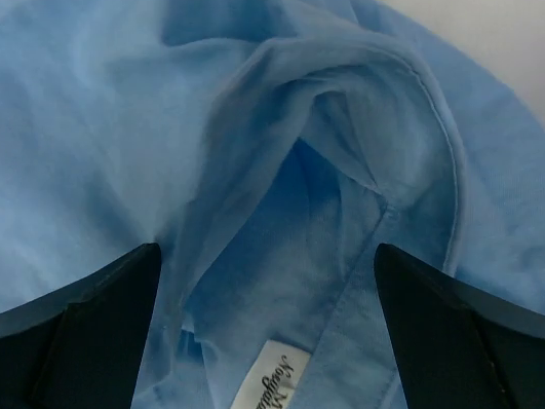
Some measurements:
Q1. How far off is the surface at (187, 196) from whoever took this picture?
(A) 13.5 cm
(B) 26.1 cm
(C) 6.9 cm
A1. A

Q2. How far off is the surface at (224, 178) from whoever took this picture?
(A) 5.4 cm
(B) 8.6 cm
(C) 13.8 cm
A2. C

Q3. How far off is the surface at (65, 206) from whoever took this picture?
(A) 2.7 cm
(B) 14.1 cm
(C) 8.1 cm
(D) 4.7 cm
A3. B

